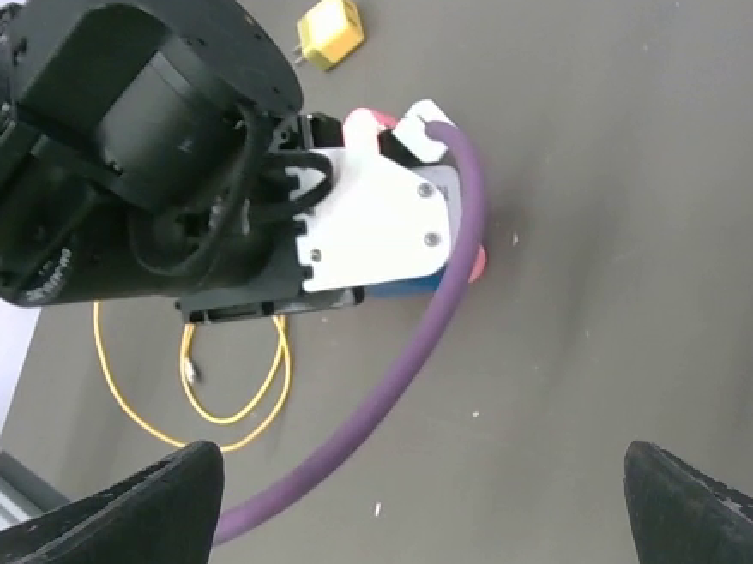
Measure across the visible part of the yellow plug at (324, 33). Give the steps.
Actual span ~ 4.4 cm
Endpoints: (307, 13), (344, 57)
Apparent span = sqrt((344 - 307)**2 + (57 - 13)**2) = 57 px
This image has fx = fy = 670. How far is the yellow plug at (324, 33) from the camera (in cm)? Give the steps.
Distance from the camera = focal length * actual span / apparent span = 670 * 4.4 / 57 = 51.7 cm
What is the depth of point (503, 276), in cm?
40.2
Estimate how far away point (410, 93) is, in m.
0.480
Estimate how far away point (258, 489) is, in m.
0.487
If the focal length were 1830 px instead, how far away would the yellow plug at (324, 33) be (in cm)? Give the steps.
Distance from the camera = focal length * actual span / apparent span = 1830 * 4.4 / 57 = 141.3 cm
